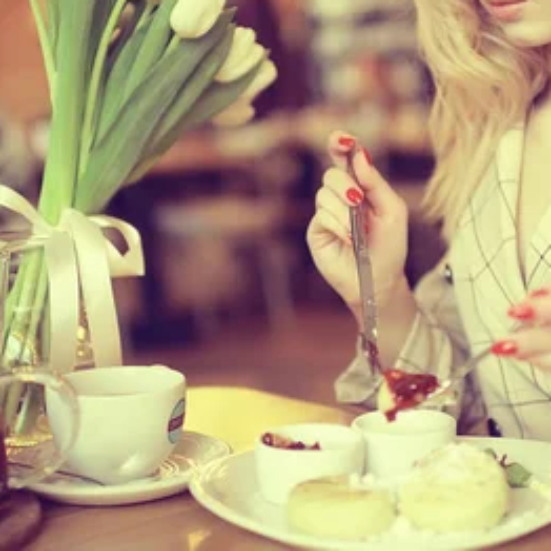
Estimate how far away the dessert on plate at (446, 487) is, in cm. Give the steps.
Endpoints: (396, 489), (509, 488)
Physical size ≈ 9.2 cm
Apparent size = sqrt((509 - 396)^2 + (489 - 488)^2) = 113 px
Focal length ≈ 1130 px
Depth = focal length * physical size / apparent size = 1130 * 9.2 / 113 = 92.0 cm
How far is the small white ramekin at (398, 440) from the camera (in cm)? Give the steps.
Endpoints: (351, 425), (456, 422)
Physical size ≈ 9.3 cm
Apparent size = sqrt((456 - 351)^2 + (425 - 422)^2) = 105 px
Depth = focal length * physical size / apparent size = 1130 * 9.3 / 105 = 100.1 cm
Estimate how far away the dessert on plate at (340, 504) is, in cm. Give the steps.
Endpoints: (285, 508), (396, 508)
Physical size ≈ 8.8 cm
Apparent size = 396 - 285 = 111 px
Depth = focal length * physical size / apparent size = 1130 * 8.8 / 111 = 89.6 cm
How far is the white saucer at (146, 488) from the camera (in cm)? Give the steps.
Endpoints: (47, 499), (227, 444)
Physical size ≈ 17.1 cm
Apparent size = sqrt((227 - 47)^2 + (499 - 444)^2) = 188 px
Depth = focal length * physical size / apparent size = 1130 * 17.1 / 188 = 102.8 cm
